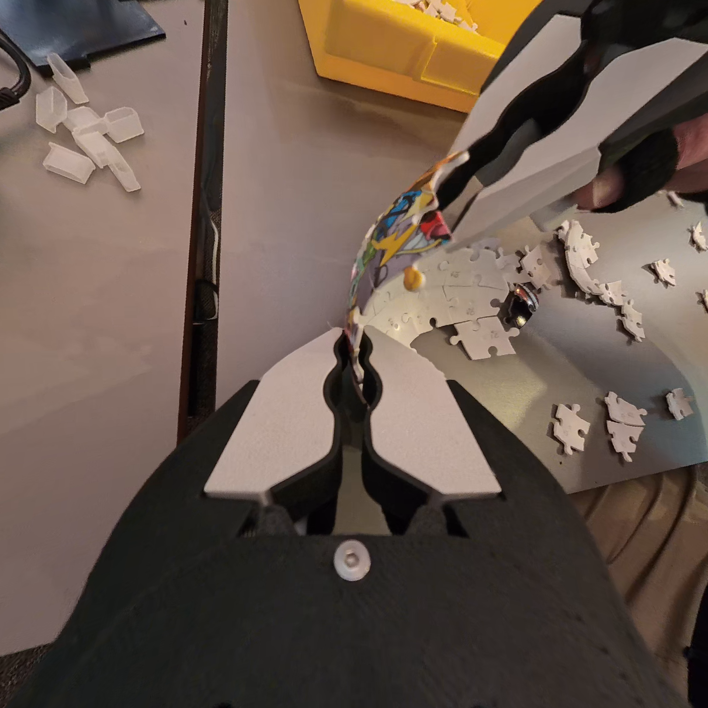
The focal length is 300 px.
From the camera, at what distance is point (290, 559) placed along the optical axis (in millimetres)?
49

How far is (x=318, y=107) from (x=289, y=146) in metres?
0.04

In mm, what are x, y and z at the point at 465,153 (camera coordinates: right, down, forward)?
(36, -65, 96)

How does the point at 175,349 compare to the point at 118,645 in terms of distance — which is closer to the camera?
the point at 118,645

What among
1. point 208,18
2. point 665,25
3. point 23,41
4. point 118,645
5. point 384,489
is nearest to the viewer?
point 118,645

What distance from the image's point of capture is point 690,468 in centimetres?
32.2

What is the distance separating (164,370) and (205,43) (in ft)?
0.69

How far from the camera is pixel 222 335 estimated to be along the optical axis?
0.14 metres

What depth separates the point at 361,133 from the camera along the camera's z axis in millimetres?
204

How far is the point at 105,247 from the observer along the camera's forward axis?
0.14m

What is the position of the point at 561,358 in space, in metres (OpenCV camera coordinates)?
(0.160, 0.004, 0.229)

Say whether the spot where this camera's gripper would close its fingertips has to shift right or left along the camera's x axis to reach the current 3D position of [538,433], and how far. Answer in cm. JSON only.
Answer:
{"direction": "right", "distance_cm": 12.6}

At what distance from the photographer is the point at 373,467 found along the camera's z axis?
0.07 m

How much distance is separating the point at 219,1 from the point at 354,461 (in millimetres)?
313

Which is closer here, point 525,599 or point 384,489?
point 525,599

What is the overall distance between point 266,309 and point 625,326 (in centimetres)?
31.2

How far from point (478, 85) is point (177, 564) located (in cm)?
30.2

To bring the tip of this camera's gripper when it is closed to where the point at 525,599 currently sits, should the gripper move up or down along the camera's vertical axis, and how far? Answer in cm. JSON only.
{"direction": "down", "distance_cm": 4.7}

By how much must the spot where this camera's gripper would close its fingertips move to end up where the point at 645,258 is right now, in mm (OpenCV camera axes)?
(314, -93, 177)

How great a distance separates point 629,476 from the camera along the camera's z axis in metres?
0.23

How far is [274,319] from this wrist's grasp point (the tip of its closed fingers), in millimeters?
43

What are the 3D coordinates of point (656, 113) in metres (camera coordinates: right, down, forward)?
(0.107, -0.085, 0.105)

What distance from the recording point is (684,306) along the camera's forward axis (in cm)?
32.8

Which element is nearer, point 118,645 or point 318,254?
point 118,645

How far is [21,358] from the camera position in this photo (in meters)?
0.12

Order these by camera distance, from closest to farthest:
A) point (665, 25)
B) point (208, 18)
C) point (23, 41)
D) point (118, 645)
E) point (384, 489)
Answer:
1. point (118, 645)
2. point (384, 489)
3. point (665, 25)
4. point (23, 41)
5. point (208, 18)

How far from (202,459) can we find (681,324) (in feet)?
1.50
